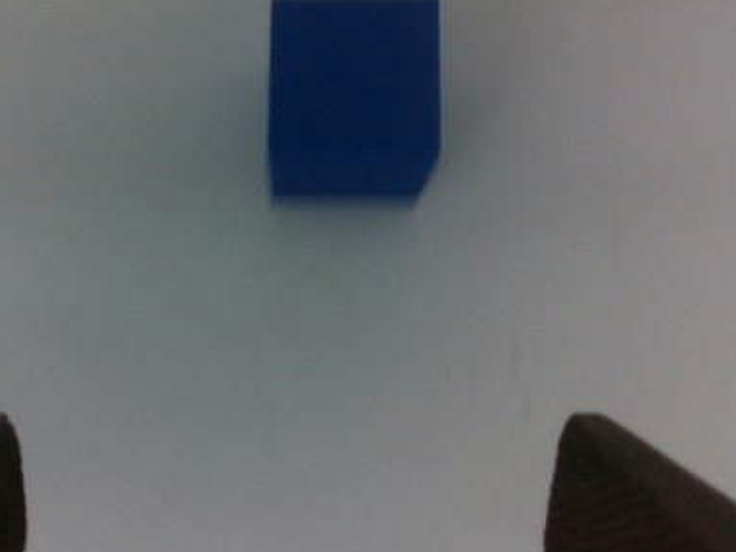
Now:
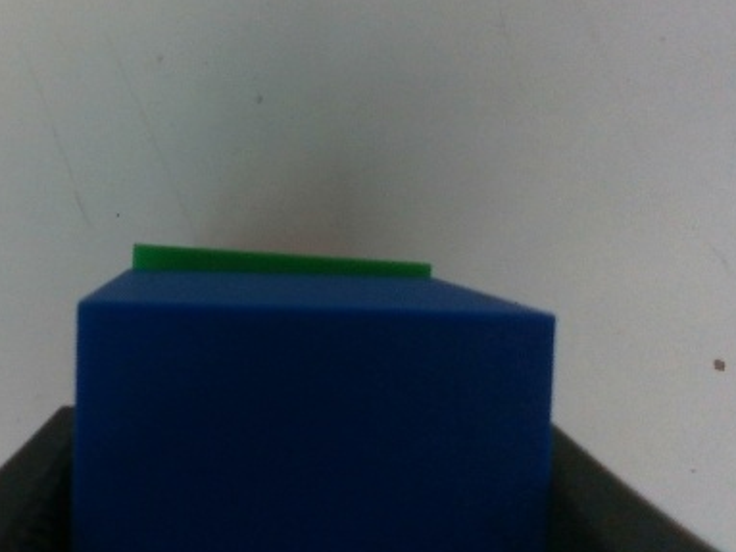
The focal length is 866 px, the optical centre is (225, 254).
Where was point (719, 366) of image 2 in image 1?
out of view
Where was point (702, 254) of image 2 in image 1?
out of view
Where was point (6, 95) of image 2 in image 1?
out of view
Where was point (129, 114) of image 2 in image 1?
out of view
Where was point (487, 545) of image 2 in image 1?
on the gripper
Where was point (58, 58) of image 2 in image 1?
out of view
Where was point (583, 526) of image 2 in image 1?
on the gripper
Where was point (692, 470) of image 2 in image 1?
out of view
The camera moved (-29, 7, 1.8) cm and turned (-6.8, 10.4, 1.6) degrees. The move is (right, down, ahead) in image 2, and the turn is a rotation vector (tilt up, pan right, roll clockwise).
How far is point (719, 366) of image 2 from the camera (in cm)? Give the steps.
Same point in image 1: out of view, so can't triangulate
Estimated depth ≈ 25.2 cm
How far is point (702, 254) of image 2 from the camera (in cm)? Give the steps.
Same point in image 1: out of view, so can't triangulate
Estimated depth ≈ 25.2 cm
